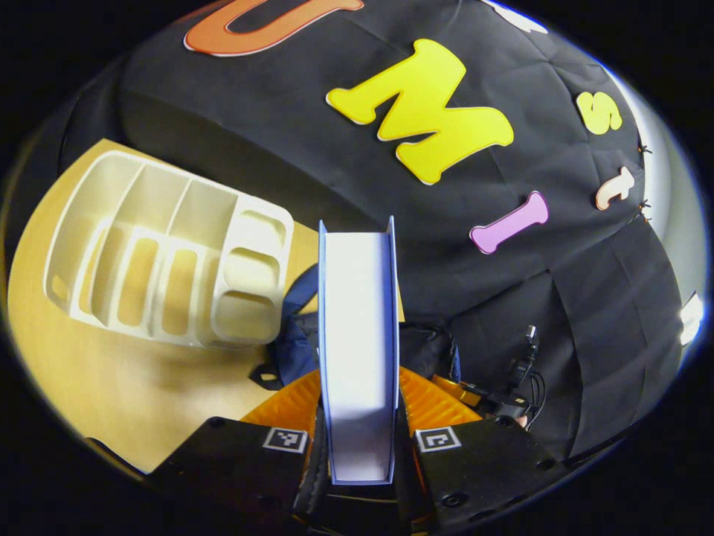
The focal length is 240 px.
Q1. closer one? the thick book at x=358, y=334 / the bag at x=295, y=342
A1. The thick book

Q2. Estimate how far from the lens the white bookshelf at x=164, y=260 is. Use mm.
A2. 309 mm

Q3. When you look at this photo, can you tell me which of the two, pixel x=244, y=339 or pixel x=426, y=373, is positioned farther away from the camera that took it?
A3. Pixel x=426, y=373

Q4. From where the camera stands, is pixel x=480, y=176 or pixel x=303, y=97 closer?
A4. Pixel x=303, y=97

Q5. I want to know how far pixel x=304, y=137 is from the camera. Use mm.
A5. 381 mm

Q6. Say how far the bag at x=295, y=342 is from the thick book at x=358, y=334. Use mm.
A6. 371 mm

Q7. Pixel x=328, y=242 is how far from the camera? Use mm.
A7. 119 mm

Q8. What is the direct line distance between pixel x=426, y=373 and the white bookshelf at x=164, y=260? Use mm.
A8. 519 mm

